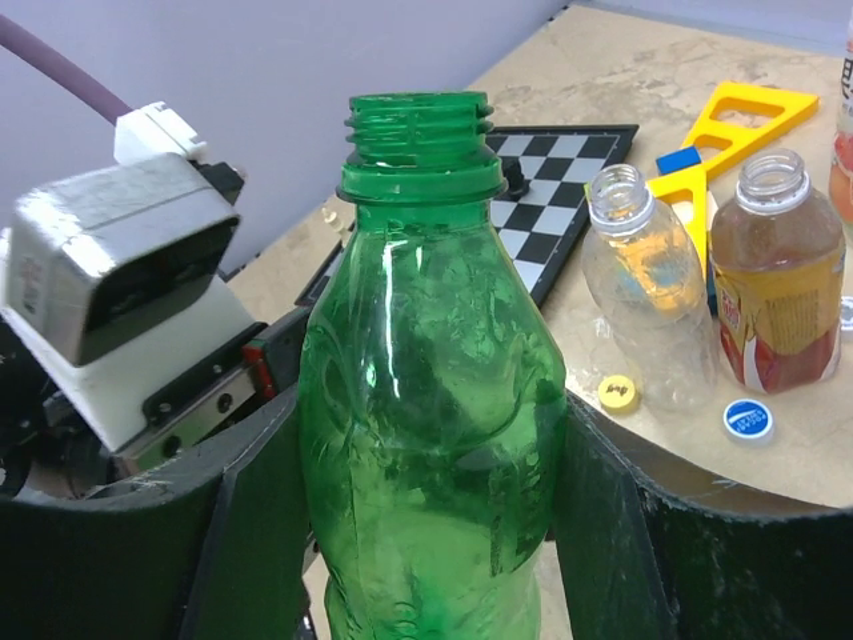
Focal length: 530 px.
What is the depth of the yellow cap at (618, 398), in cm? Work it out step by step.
Physical size ≈ 3.0 cm
Edges: (613, 377), (623, 414)
Size in the image = √((623 − 613)² + (414 − 377)²) = 38 px
Depth = focal length × physical size ÷ size in the image = 530 × 3.0 ÷ 38 = 41.8 cm
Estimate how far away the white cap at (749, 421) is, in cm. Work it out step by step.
Physical size ≈ 3.0 cm
Edges: (749, 399), (749, 443)
Size in the image = 443 − 399 = 44 px
Depth = focal length × physical size ÷ size in the image = 530 × 3.0 ÷ 44 = 36.1 cm
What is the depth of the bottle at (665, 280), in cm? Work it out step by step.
Physical size ≈ 5.8 cm
Edges: (603, 311), (700, 264)
Size in the image = √((700 − 603)² + (311 − 264)²) = 108 px
Depth = focal length × physical size ÷ size in the image = 530 × 5.8 ÷ 108 = 28.5 cm
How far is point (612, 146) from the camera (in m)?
0.55
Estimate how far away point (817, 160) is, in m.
0.45
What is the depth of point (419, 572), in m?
0.10
